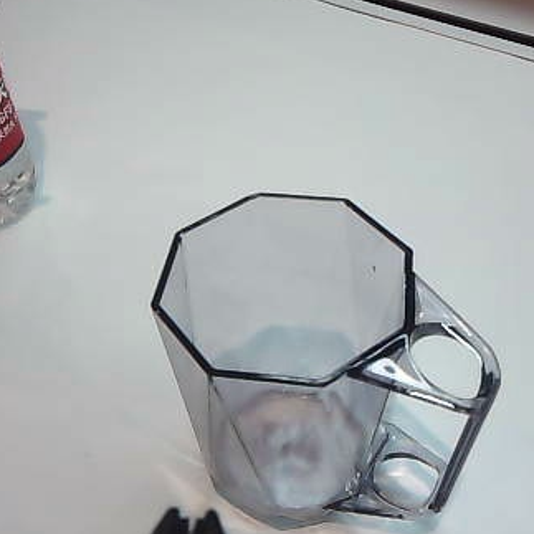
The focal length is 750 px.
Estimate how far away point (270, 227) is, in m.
0.26
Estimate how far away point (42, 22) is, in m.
0.55
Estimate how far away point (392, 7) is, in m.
0.55
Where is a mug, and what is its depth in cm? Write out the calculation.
Pixel: (295, 306)
Edges: (276, 194), (385, 514)
Span in the image = sqrt((385 - 276)**2 + (514 - 194)**2) = 338 px
Physical span ~ 12.1 cm
Depth = focal length * physical span / span in the image = 750 * 12.1 / 338 = 26.8 cm
